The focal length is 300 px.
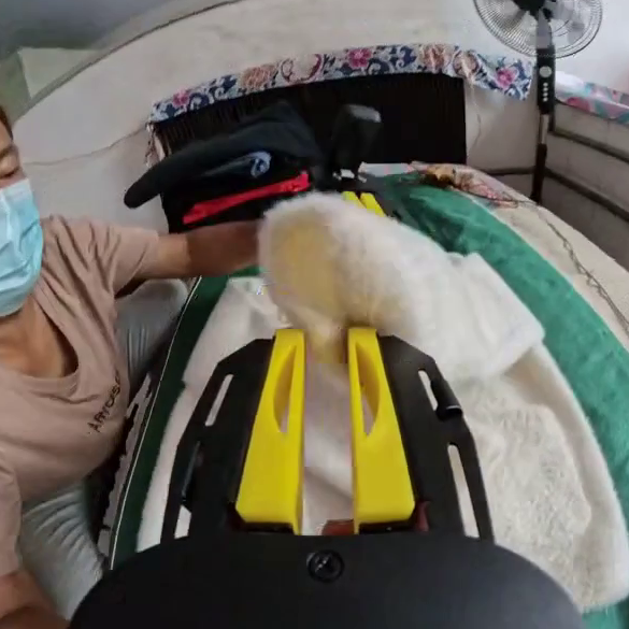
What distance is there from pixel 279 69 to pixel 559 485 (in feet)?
4.519

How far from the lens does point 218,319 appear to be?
1.607 feet

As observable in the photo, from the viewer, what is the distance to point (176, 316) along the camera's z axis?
0.614m

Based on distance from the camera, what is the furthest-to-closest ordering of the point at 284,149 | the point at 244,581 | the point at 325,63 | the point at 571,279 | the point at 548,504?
the point at 325,63, the point at 284,149, the point at 571,279, the point at 548,504, the point at 244,581

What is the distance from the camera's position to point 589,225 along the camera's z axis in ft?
3.114

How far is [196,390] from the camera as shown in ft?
1.230

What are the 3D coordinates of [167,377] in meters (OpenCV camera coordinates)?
(-0.251, 0.104, 0.472)

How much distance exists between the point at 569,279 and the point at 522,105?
116.8 centimetres

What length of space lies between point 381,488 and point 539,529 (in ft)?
0.925

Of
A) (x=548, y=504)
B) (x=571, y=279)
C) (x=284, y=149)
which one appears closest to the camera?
(x=548, y=504)

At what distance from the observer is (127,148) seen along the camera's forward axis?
3.905 feet

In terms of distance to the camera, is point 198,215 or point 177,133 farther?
point 177,133

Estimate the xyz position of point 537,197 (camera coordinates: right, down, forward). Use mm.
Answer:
(955, -528, 1042)

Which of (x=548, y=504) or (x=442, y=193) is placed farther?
(x=442, y=193)

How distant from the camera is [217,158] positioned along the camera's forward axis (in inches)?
26.98

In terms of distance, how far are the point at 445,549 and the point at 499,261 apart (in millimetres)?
604

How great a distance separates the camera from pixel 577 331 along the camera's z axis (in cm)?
35.4

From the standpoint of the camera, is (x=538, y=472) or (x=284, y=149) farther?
(x=284, y=149)

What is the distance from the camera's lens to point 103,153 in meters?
1.190

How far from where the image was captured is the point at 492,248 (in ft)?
1.821

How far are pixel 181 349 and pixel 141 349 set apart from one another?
113mm

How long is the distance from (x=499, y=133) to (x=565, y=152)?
32.7cm

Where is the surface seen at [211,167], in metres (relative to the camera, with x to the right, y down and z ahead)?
(-0.263, -0.373, 0.696)
